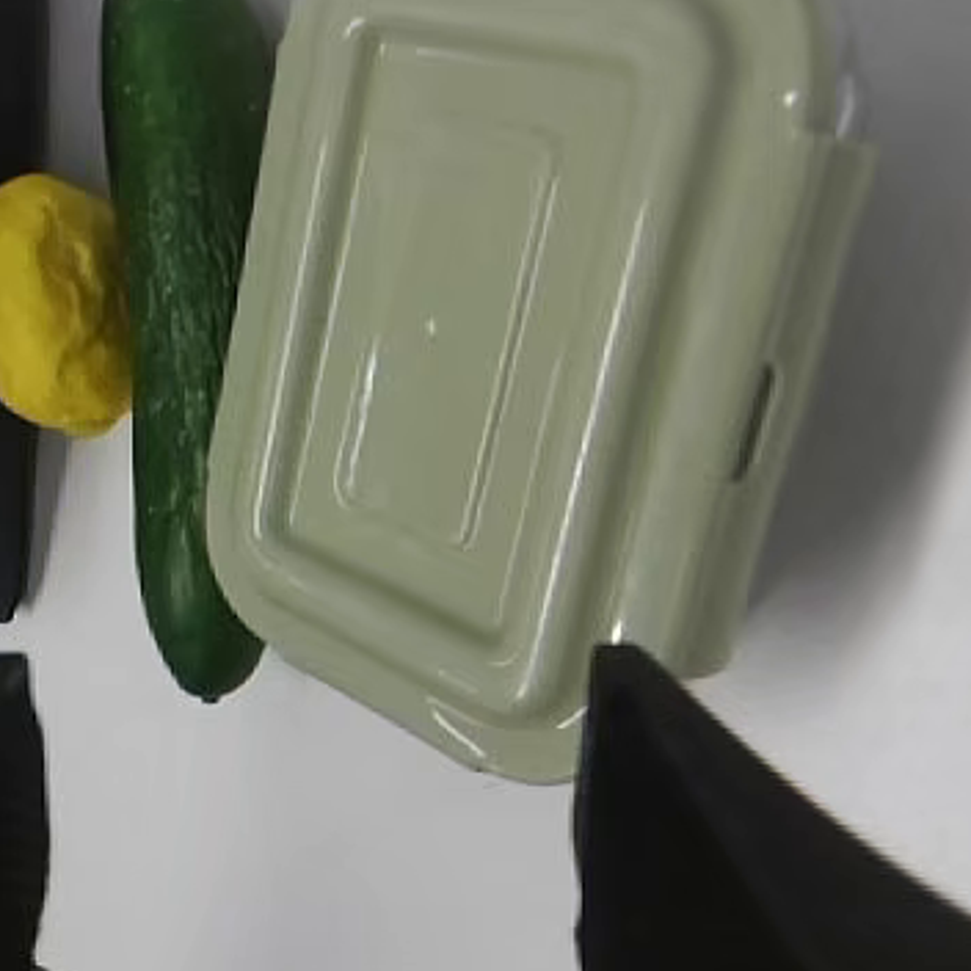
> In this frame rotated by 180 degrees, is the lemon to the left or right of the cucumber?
Right
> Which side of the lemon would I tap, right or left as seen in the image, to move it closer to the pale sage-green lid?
Left
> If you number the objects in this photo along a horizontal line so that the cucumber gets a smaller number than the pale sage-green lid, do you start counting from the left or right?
Left
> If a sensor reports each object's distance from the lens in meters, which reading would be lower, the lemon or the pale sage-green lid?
The pale sage-green lid
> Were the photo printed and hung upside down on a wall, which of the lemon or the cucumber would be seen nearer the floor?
The cucumber
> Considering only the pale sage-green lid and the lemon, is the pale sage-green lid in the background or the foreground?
The foreground
